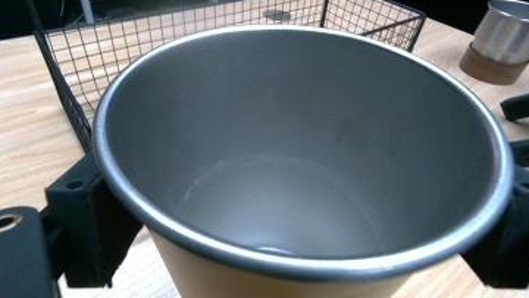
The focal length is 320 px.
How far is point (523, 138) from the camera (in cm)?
32.3
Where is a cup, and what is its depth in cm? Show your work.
Position in the image: (517, 24)
Endpoints: (492, 82), (528, 3)
Apparent size = √((528 − 492)² + (82 − 3)²) = 87 px
Real size ≈ 10.8 cm
Distance from the camera = focal length × real size / apparent size = 320 × 10.8 / 87 = 39.7 cm
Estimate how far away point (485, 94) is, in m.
0.384
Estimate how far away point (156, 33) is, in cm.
45.4
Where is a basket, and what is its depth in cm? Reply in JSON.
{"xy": [369, 15], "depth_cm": 56.2}
